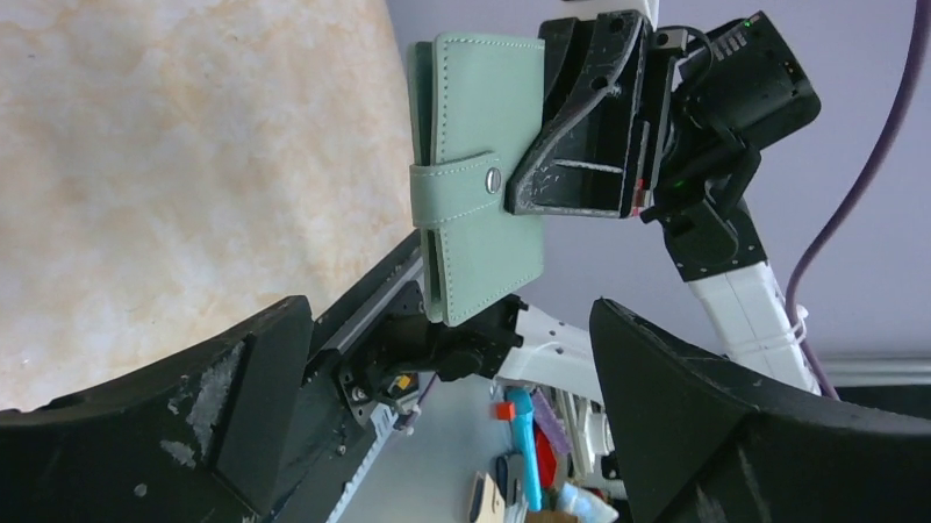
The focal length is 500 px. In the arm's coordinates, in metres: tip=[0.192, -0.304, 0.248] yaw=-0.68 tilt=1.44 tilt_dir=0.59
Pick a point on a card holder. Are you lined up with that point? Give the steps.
Card holder: pixel (473, 72)
Going straight down, the gripper lands at: (1, 359)
Gap right in the image ≈ 0.000 m
Gap up in the image ≈ 0.085 m
Image right, in the arm's axes = (cos(yaw), sin(yaw)) = (cos(-0.68), sin(-0.68)) = (0.778, -0.629)
Image up, in the arm's axes = (-sin(yaw), cos(yaw)) = (0.629, 0.778)
Move = gap right × image right + gap up × image up = 0.000 × (0.778, -0.629) + 0.085 × (0.629, 0.778) = (0.053, 0.066) m
New position = tip + move = (0.192, -0.304) + (0.053, 0.066) = (0.245, -0.238) m
Length of the move = √(0.053² + 0.066²) = 0.085 m
Lined up (within 0.02 m)? 0.085 ≥ 0.02, so no
